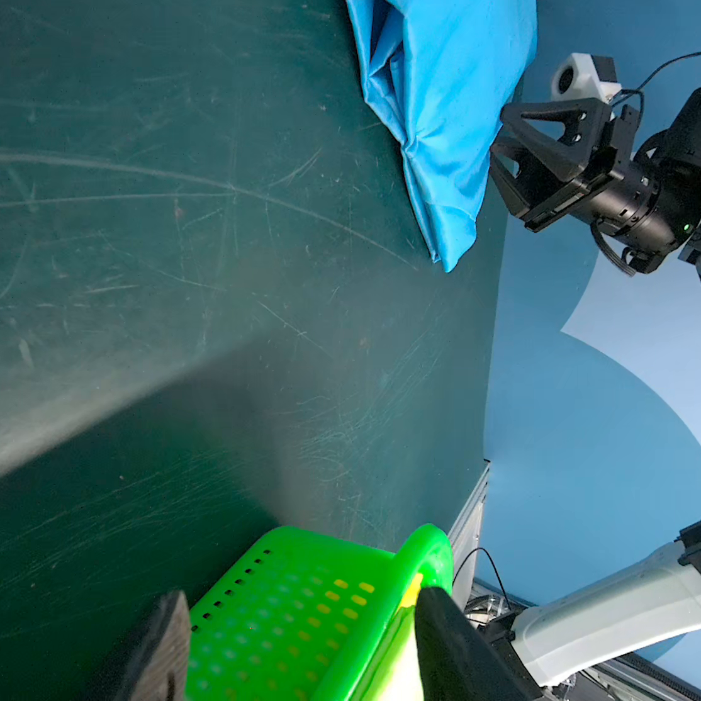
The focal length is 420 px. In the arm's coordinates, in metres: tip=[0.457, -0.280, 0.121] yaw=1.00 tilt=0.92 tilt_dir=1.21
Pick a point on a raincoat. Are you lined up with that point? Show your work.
Raincoat: at (440, 75)
Where the gripper would land if lowered straight down: (88, 431)
Gap right in the picture ≈ 0.231 m
Gap up in the picture ≈ 0.145 m
Picture right, in the arm's axes = (cos(yaw), sin(yaw)) = (cos(1.00), sin(1.00)) = (0.540, 0.841)
Picture up, in the arm's axes = (-sin(yaw), cos(yaw)) = (-0.841, 0.540)
Move = gap right × picture right + gap up × picture up = 0.231 × (0.540, 0.841) + 0.145 × (-0.841, 0.540) = (0.003, 0.273) m
Target = tip + move = (0.457, -0.280) + (0.003, 0.273) = (0.460, -0.007) m
Length of the move = √(0.003² + 0.273²) = 0.273 m
Lined up (within 0.02 m)? 0.273 ≥ 0.02, so no
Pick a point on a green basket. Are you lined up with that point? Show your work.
Green basket: at (427, 548)
Where the gripper would land if lowered straight down: (88, 431)
Gap right in the picture ≈ 0.107 m
Gap up in the picture ≈ -0.076 m
Picture right, in the arm's axes = (cos(yaw), sin(yaw)) = (cos(1.00), sin(1.00)) = (0.540, 0.841)
Picture up, in the arm's axes = (-sin(yaw), cos(yaw)) = (-0.841, 0.540)
Move = gap right × picture right + gap up × picture up = 0.107 × (0.540, 0.841) + (-0.076) × (-0.841, 0.540) = (0.122, 0.049) m
Target = tip + move = (0.457, -0.280) + (0.122, 0.049) = (0.579, -0.231) m
Length of the move = √(0.122² + 0.049²) = 0.131 m
Lined up (within 0.02 m)? 0.131 ≥ 0.02, so no
